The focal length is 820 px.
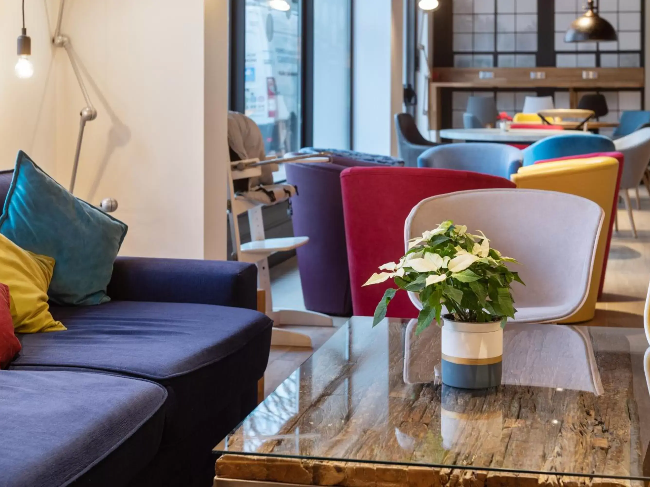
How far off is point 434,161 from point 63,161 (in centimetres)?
298

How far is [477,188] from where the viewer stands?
9.87 feet

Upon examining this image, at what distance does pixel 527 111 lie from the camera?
1046 centimetres

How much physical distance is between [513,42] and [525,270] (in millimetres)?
10020

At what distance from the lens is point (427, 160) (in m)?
5.77

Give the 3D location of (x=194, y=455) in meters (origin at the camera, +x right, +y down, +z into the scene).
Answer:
(-0.34, 0.55, 2.12)

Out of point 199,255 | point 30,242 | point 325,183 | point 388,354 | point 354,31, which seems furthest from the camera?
point 354,31

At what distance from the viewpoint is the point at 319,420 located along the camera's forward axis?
1.41 meters

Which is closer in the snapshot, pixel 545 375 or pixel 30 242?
pixel 545 375

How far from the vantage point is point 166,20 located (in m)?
3.31

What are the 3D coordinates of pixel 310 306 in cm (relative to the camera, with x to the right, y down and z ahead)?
(-8, 33, 429)

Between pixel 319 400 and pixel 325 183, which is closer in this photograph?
pixel 319 400

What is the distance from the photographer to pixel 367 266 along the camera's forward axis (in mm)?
3254

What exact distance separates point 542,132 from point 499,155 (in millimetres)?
1065

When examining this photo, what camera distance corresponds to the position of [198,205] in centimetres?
336

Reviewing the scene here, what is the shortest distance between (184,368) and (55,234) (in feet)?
2.50

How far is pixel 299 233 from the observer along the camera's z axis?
13.7ft

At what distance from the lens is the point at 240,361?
7.30 feet

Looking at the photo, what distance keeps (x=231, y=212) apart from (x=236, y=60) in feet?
6.32

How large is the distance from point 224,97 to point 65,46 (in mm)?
678

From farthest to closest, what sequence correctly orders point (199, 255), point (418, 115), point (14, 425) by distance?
point (418, 115) → point (199, 255) → point (14, 425)

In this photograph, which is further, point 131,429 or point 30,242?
point 30,242

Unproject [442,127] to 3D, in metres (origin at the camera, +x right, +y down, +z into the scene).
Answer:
(1.79, -1.77, 12.45)
